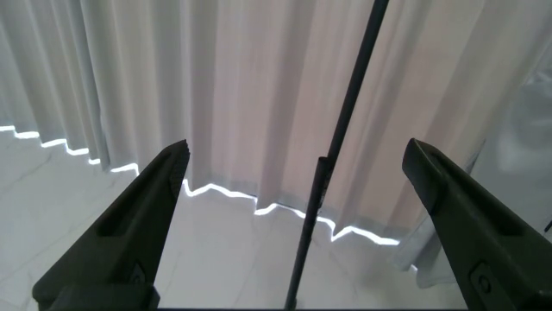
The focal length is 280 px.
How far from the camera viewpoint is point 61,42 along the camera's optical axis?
51.52 inches

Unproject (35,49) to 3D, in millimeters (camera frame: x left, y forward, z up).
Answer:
(1240, 1428, 558)

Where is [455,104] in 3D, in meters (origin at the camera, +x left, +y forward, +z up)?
(-0.685, 1.047, 0.197)

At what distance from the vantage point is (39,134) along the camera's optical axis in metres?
1.673

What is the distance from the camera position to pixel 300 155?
1.378m

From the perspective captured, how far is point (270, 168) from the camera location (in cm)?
136.0

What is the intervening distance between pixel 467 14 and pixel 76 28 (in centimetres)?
154.0

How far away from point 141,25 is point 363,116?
1.031 meters

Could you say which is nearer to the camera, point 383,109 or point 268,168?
point 383,109

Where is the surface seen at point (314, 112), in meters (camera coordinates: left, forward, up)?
(-0.177, 1.248, 0.198)

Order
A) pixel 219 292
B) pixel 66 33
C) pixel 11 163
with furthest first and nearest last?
pixel 11 163 → pixel 66 33 → pixel 219 292

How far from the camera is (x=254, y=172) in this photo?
147.8cm

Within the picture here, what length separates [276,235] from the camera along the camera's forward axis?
1339mm

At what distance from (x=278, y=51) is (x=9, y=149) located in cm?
168.5

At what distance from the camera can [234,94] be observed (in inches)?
51.45

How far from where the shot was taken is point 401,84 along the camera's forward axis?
106.6 centimetres

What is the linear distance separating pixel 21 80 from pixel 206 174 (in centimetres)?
112.7

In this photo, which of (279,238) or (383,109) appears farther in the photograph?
(279,238)

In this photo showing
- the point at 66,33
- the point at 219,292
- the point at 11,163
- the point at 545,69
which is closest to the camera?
the point at 545,69

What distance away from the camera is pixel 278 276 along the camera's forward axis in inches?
45.72

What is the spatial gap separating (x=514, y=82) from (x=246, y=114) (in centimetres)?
102.0

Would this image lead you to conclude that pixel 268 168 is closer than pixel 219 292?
No

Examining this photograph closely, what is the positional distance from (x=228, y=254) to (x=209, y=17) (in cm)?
100.4
